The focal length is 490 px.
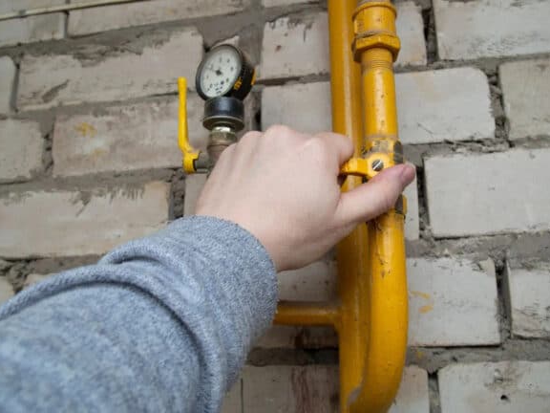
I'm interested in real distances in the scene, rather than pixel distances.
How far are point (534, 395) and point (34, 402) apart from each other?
0.72m

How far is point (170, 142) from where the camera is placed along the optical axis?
3.06 ft

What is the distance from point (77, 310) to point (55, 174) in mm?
722

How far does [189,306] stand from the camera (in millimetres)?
361

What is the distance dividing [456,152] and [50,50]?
2.77 ft

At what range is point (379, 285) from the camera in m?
0.58

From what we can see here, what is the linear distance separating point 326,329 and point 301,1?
60cm

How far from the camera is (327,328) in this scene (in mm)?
791

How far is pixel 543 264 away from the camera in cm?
76

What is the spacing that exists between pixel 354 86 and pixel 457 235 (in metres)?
0.29

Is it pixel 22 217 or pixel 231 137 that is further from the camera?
pixel 22 217

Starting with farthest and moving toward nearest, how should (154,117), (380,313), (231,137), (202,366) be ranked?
(154,117)
(231,137)
(380,313)
(202,366)

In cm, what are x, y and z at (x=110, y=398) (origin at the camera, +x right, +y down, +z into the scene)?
(-10, 11, 29)

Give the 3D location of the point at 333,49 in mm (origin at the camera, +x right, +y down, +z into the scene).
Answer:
(98, -260, 810)

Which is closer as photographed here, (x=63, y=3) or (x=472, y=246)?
(x=472, y=246)

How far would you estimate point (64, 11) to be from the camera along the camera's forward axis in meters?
1.05

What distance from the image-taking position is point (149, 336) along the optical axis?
0.34m

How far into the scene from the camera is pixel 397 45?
0.65m

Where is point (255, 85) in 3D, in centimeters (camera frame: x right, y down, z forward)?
(-4, -23, 92)

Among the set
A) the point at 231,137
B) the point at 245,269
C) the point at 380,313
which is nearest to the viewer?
the point at 245,269

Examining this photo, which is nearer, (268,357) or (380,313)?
(380,313)

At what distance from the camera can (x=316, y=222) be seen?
52 centimetres

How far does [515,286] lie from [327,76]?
47 cm
